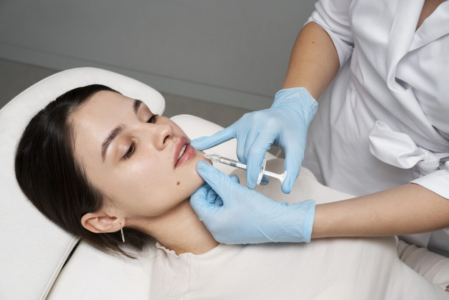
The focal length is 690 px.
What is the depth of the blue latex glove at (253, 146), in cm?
94.5
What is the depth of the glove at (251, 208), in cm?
92.5
